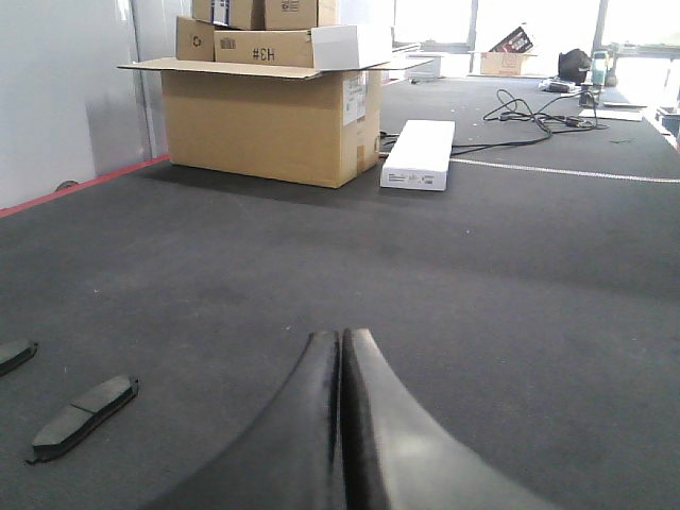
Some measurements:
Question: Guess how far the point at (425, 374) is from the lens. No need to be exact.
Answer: 0.54 m.

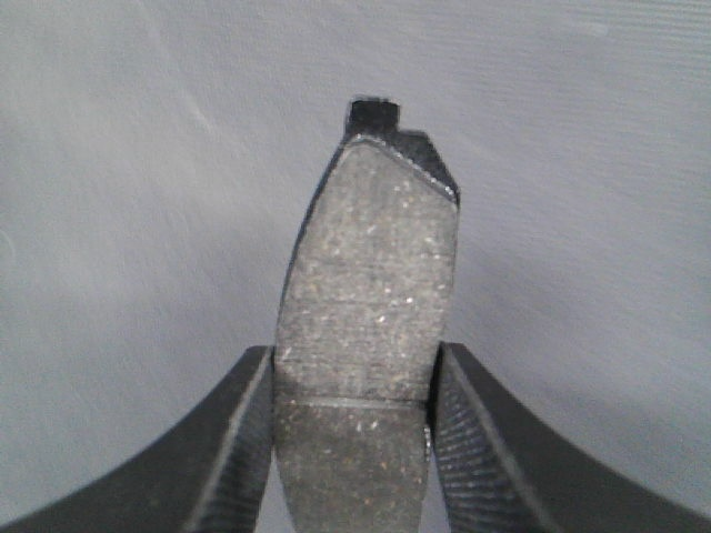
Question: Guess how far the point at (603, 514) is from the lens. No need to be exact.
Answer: 0.06 m.

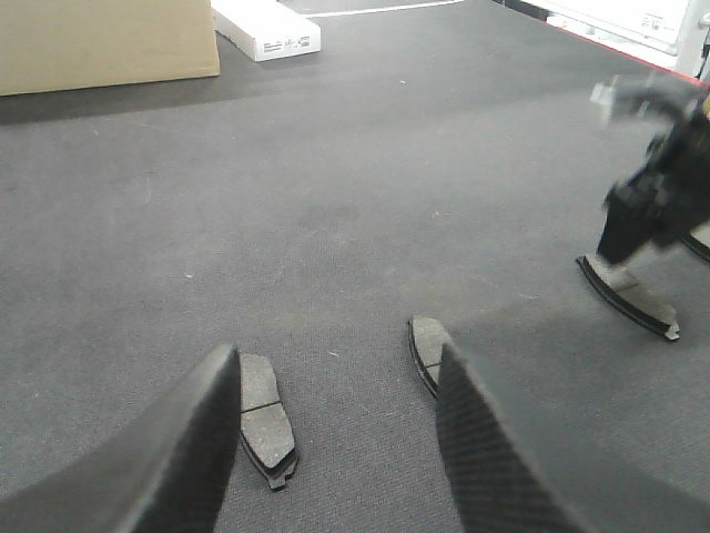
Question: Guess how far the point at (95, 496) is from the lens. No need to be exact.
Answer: 0.07 m.

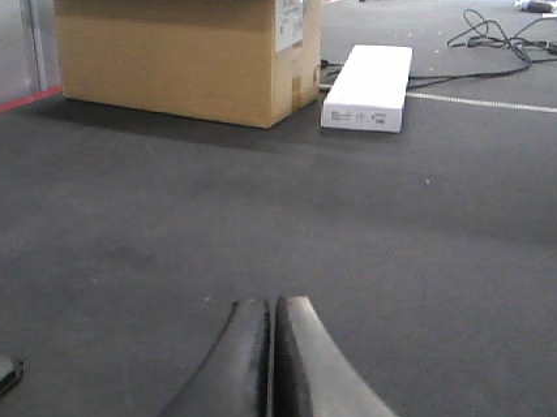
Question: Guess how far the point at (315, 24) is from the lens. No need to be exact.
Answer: 1.21 m.

